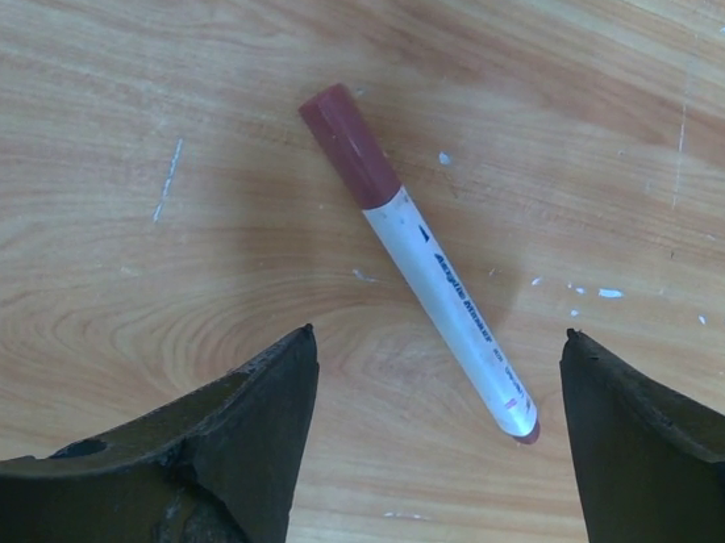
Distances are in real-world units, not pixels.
dist pixel 608,61 to pixel 453,395 ... 109 millimetres
sensor-to-pixel 99,375 distance ... 166 millimetres
depth reading for pixel 148,371 ... 167 millimetres
distant one of pixel 453,395, pixel 608,61 ... pixel 453,395
direct distance pixel 623,141–pixel 448,59 ... 57 millimetres
distance camera to pixel 23,328 ... 160 millimetres
estimated depth of pixel 623,141 ... 157 millimetres
pixel 448,59 z distance from camera ... 146 millimetres
